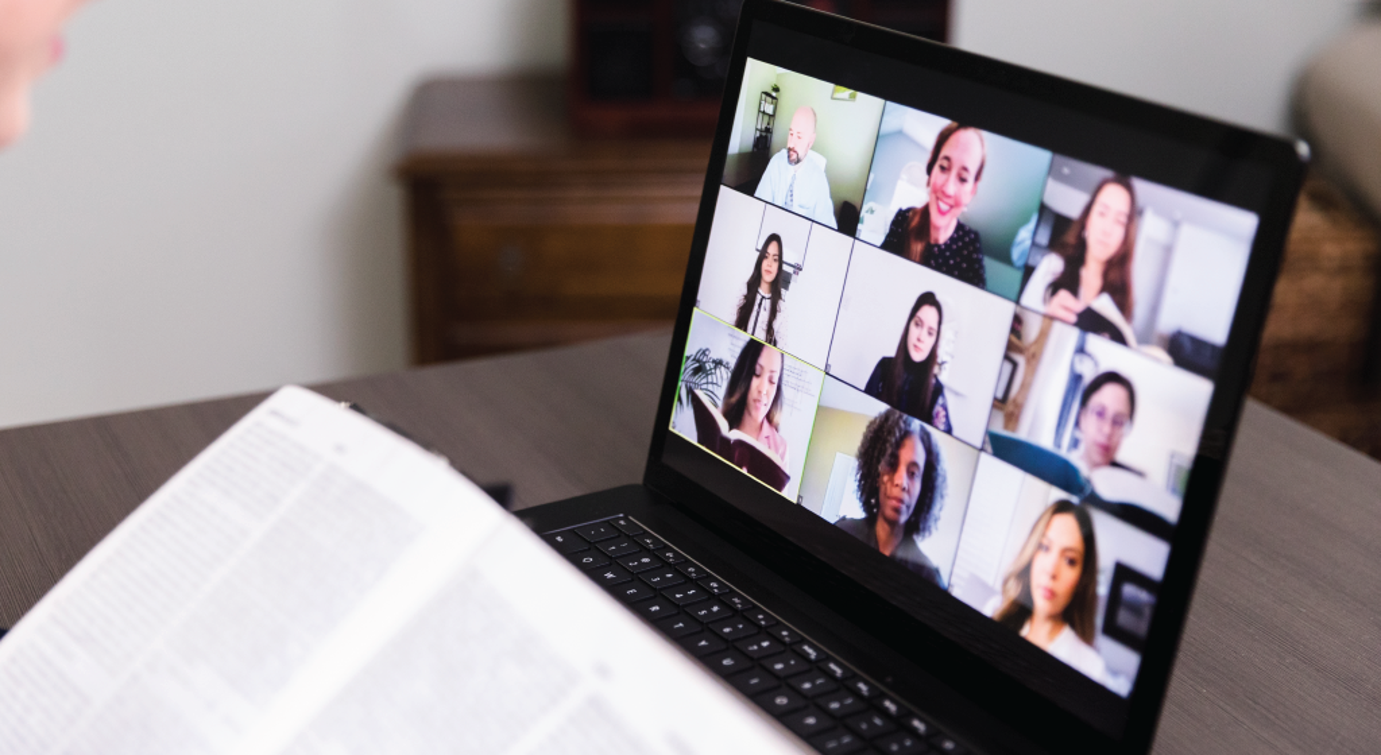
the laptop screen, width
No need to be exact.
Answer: ~0.29 m
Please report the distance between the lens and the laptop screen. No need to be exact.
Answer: ~0.73 m
